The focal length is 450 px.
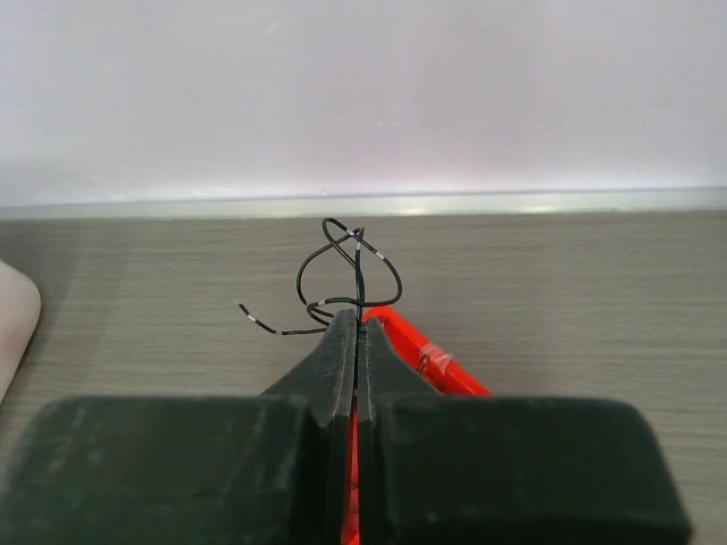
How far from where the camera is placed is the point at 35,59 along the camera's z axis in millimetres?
389

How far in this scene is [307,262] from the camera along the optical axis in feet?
1.611

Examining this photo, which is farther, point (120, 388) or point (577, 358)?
point (120, 388)

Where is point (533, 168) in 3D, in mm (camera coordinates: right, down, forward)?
(177, -109, 467)

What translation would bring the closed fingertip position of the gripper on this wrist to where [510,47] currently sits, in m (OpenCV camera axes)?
(0.115, -0.192, 0.192)

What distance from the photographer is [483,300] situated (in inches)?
17.33

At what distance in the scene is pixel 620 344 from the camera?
1.316 feet

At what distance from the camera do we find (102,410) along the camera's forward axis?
1.34 inches

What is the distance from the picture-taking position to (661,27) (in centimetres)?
31.8

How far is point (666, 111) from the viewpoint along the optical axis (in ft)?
1.258

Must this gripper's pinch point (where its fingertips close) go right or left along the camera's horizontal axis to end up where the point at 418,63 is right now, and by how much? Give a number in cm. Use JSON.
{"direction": "right", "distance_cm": 4.6}

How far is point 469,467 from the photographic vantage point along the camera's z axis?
3.2cm

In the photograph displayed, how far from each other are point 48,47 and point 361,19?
0.894 feet

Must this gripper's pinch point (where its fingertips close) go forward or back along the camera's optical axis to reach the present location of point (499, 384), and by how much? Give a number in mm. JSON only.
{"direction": "forward", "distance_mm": 255}

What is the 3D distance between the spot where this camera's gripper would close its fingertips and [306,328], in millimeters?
318

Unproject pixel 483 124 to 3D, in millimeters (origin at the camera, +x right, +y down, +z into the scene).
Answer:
(111, -139, 416)

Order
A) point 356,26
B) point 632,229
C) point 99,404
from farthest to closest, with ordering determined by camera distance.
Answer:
1. point 632,229
2. point 356,26
3. point 99,404

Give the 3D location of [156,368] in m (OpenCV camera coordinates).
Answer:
(-0.222, 0.102, 0.469)

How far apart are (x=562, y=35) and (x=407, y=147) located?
0.169 meters

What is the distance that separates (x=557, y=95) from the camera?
38.0 cm

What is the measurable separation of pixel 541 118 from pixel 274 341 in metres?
0.335

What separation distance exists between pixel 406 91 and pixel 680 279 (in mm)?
313

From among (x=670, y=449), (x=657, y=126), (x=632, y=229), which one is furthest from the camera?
(x=632, y=229)

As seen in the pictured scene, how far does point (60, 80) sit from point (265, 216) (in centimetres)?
23.2

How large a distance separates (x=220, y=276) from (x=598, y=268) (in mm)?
398

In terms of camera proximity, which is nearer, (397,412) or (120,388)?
(397,412)

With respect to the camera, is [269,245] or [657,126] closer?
[657,126]
